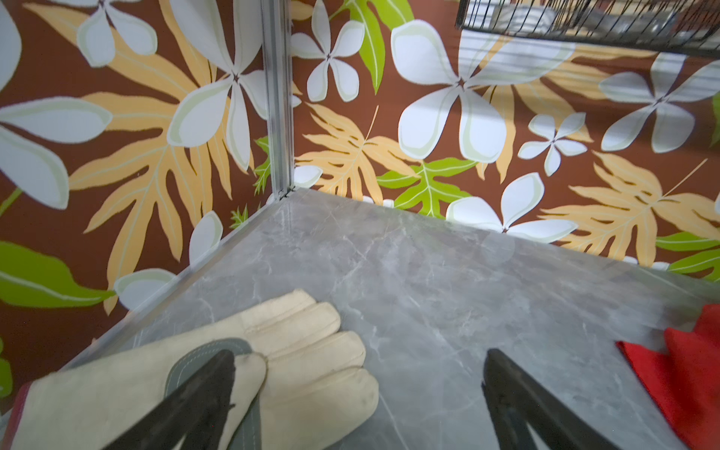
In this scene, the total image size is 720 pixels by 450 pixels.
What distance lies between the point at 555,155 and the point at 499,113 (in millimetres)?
118

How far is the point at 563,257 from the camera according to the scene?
0.429m

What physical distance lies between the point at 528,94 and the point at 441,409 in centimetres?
43.3

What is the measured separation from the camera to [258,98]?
45.6 centimetres

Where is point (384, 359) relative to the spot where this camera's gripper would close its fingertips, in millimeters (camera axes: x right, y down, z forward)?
(26, 77, 156)

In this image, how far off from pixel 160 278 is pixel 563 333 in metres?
0.512

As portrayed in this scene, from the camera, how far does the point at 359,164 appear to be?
1.730 feet

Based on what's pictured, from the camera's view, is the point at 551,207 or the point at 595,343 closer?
the point at 595,343

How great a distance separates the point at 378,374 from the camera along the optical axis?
23.8cm

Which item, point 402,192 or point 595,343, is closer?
point 595,343

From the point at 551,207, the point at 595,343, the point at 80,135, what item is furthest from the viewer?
the point at 551,207

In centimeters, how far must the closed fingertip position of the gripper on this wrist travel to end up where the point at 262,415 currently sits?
14.7

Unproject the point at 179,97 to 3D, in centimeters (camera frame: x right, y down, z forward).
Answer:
(-21.9, -14.3, 30.9)

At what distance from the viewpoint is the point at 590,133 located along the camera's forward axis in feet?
1.319

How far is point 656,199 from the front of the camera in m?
0.419

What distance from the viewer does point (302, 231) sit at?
409 mm

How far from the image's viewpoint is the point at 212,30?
335mm

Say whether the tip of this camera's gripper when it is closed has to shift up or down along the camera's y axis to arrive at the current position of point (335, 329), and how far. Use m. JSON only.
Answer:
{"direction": "down", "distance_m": 0.052}

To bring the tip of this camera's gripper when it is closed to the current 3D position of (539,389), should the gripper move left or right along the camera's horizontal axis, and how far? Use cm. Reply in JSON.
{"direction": "right", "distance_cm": 5.3}

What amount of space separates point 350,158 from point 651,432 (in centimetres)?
50.7

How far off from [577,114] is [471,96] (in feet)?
0.530

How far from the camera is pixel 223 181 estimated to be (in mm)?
413

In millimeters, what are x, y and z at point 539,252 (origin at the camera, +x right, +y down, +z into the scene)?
(311, 49, 432)

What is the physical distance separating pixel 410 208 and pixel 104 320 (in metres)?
0.490

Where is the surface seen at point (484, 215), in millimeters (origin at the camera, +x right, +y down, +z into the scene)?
(253, -13, 507)

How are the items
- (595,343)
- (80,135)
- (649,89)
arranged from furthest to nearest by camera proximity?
(649,89)
(595,343)
(80,135)

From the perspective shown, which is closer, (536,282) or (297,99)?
(536,282)
